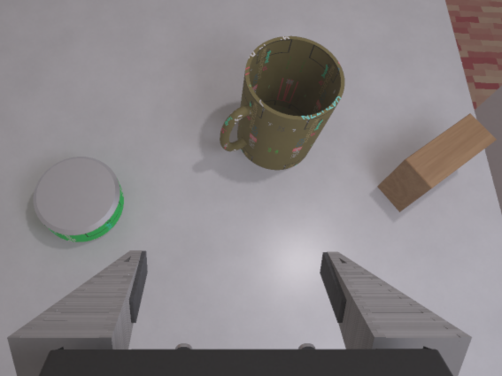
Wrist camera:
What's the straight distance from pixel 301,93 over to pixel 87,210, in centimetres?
26.4 cm
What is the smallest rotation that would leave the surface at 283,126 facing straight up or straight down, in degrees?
89 degrees
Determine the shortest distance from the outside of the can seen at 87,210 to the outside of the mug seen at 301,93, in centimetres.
11.2 cm
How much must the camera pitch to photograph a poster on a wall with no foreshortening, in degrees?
67 degrees
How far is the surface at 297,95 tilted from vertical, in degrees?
2 degrees
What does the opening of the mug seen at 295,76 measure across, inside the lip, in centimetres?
8.7 cm
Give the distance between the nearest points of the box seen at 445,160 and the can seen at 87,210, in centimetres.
28.5 cm
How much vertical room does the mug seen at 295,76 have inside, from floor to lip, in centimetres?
11.2 cm
